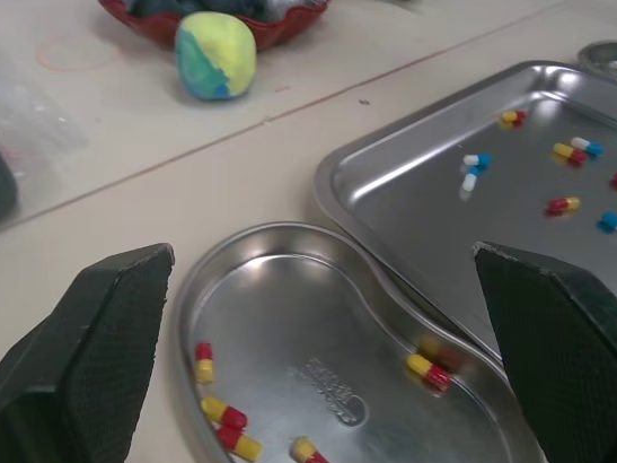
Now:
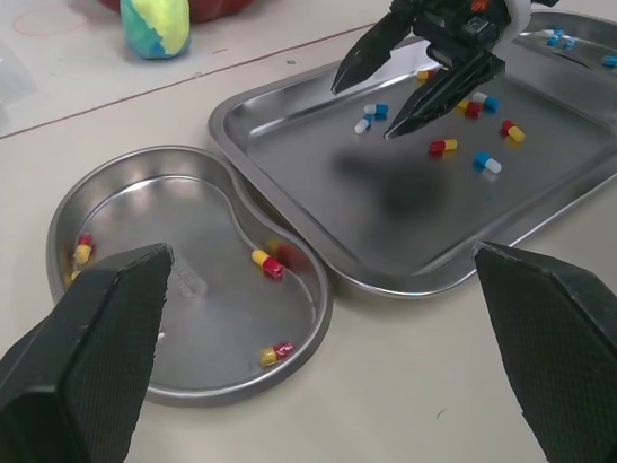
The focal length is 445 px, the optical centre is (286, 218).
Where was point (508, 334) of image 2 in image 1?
on the gripper
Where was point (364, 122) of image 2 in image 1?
[471, 177]
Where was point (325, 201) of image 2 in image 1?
[461, 281]
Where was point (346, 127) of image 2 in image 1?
[451, 182]
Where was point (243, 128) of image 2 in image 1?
[347, 189]
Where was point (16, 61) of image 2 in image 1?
[52, 104]
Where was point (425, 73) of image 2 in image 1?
[513, 114]
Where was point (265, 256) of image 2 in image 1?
[427, 364]
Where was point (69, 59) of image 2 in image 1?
[113, 100]
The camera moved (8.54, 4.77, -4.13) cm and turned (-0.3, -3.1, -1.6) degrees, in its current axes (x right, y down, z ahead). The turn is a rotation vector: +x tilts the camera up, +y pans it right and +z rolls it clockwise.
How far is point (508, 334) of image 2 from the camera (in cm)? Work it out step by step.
In image 1: it moves with the camera, so can't triangulate
Estimated depth: about 8.6 cm
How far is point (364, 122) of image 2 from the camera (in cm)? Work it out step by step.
In image 1: (471, 177)
Lens distortion: small
Without the rotation = (471, 177) rotated by (0.3, 3.1, 1.6) degrees = (501, 179)
Parallax in x = 501 - 364 = 137 px
Pixels from centre = 501 - 286 = 215 px
Depth = (focal length * move right - pixels from centre * move ahead) / parallax = (445 * 8.54 - 215 * (-4.13)) / 137 = (3800.3 - (-887.95)) / 137 = 4688.25 / 137 = 34.2 cm
